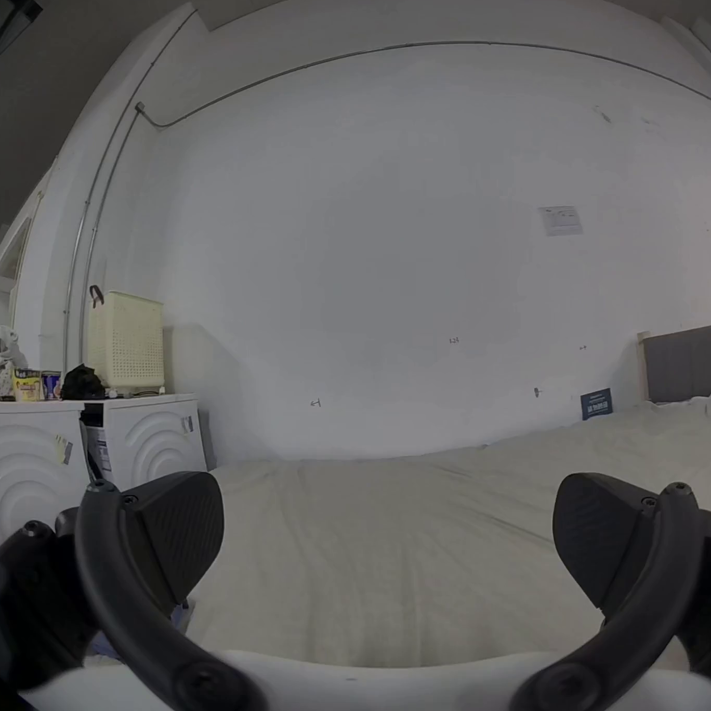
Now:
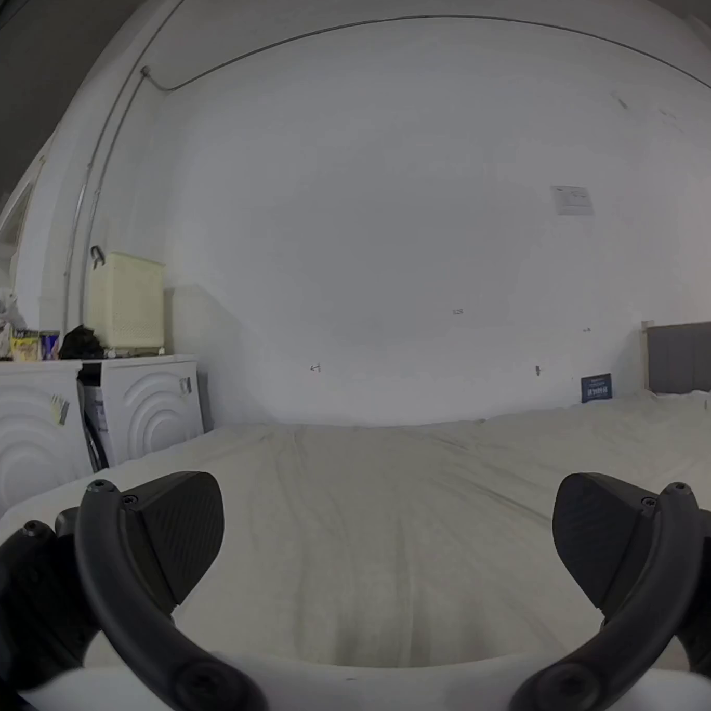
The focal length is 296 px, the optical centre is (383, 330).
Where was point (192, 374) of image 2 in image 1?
[193, 413]
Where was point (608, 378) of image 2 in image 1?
[607, 392]
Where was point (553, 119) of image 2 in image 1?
[535, 140]
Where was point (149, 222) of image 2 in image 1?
[146, 261]
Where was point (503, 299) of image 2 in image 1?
[498, 324]
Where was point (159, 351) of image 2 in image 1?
[160, 390]
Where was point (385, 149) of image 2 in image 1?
[374, 183]
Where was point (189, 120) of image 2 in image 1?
[182, 158]
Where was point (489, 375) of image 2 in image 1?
[488, 400]
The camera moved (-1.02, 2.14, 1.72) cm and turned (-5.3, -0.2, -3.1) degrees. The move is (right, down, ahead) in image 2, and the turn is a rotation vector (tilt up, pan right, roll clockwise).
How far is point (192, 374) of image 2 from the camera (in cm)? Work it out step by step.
Same point in image 1: (193, 413)
Lens distortion: too large to triangulate
Depth: about 119.8 cm
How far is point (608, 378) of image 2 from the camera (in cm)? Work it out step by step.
Same point in image 1: (607, 392)
Lens distortion: too large to triangulate
Depth: about 112.5 cm
